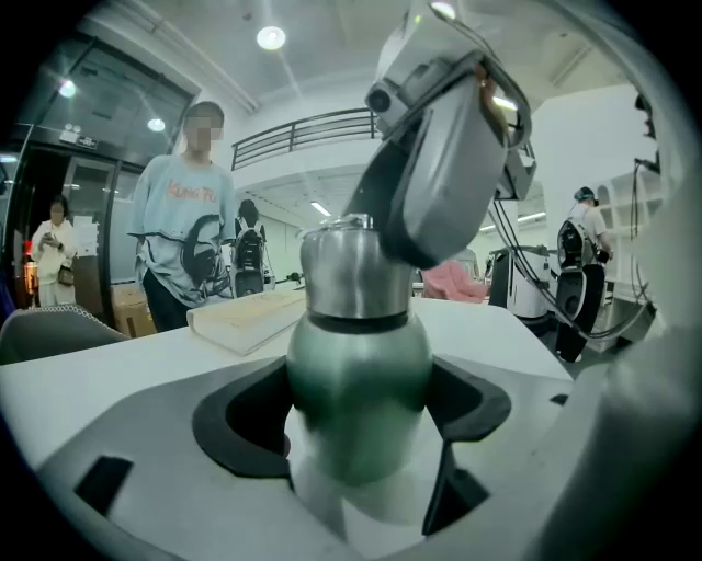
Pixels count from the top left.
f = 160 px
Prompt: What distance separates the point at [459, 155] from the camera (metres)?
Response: That's 0.038 m.

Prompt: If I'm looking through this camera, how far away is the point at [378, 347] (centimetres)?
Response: Roughly 6.8 cm.

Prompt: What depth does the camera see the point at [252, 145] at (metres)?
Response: Looks like 2.584 m.

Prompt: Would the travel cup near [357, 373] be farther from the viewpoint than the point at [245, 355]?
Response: no

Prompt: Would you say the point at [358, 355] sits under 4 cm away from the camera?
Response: no

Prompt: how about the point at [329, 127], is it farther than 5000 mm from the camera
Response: no

